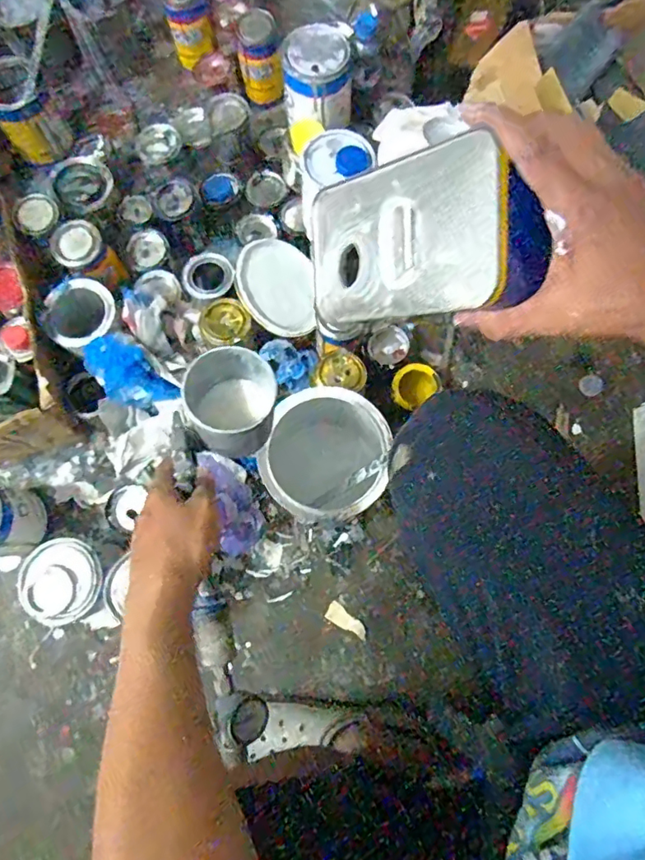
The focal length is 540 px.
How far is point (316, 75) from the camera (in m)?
0.773
